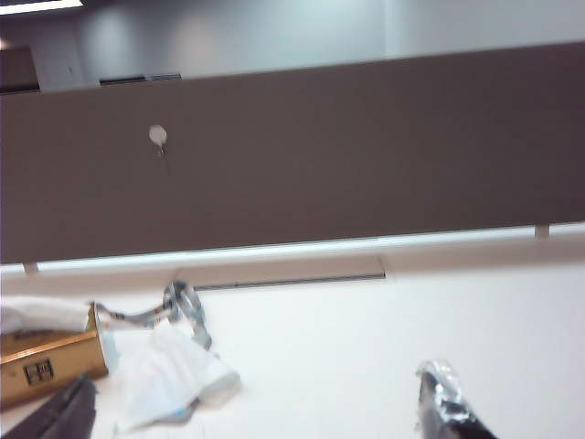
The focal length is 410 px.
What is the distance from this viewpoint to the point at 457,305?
58.5cm

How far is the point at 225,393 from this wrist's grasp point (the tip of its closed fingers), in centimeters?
39.6

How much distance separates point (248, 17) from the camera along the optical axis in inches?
100.14

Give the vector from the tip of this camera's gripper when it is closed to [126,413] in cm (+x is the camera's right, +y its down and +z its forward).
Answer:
(-17.0, 16.7, 34.1)

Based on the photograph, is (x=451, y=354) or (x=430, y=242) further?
(x=430, y=242)

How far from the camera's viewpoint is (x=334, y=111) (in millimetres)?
714

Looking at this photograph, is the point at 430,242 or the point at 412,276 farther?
the point at 430,242

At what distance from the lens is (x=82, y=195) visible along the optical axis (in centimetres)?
77.7

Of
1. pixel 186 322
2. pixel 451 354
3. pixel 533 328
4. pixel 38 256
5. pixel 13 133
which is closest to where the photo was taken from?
pixel 451 354

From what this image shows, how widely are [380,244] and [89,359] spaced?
53.4 cm

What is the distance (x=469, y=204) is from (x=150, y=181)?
1.927ft

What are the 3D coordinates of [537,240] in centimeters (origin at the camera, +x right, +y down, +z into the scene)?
(44.1, 4.2, 77.0)

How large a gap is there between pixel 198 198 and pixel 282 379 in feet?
1.347

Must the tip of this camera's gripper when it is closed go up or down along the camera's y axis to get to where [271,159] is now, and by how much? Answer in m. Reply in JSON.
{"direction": "up", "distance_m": 0.142}

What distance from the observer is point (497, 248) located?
754 mm

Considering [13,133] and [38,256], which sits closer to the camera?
[13,133]

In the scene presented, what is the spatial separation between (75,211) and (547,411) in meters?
0.789

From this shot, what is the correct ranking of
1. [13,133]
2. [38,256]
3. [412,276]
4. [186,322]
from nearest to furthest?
1. [186,322]
2. [412,276]
3. [13,133]
4. [38,256]

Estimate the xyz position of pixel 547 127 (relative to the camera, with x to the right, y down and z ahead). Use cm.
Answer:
(42.8, -15.5, 71.5)

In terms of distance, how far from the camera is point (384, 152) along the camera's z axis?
2.415 feet

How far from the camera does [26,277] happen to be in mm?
818

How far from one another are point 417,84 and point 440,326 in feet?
1.301

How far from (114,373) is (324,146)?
18.65 inches

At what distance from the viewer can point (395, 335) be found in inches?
20.83

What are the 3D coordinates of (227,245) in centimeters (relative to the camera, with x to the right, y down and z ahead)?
(-13.7, 5.3, 80.6)

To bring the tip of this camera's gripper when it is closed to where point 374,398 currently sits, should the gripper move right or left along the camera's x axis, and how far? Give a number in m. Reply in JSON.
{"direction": "right", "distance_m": 0.087}

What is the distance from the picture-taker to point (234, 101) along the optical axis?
2.339ft
